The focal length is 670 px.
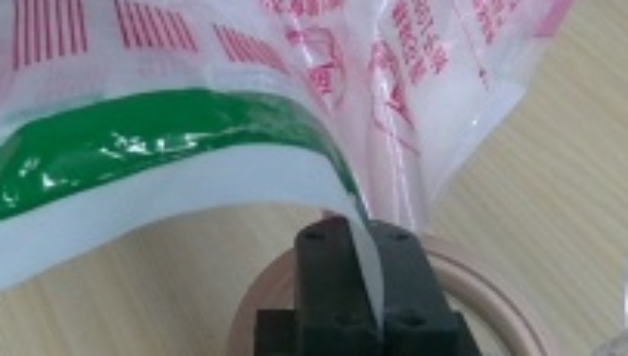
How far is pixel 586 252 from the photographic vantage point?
1.005 ft

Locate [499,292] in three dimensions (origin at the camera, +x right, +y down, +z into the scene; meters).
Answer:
(0.046, 0.028, 0.165)

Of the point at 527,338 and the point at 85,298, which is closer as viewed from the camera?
the point at 527,338

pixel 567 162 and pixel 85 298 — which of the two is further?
pixel 567 162

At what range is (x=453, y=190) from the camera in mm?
317

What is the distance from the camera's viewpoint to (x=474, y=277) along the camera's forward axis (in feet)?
0.548

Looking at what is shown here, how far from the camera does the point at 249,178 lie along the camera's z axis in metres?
0.090

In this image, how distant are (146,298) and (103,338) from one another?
22 millimetres

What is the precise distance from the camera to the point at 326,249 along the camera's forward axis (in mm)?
108

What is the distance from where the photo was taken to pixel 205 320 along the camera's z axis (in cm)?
24.7

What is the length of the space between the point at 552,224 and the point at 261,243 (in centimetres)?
13.7

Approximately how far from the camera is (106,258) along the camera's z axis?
0.257 metres

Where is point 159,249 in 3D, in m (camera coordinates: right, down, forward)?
(-0.062, 0.028, 0.264)

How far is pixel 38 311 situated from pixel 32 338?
11mm

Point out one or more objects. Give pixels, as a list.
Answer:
- pale pinkish ring [515, 304]

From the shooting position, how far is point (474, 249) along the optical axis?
0.968 ft
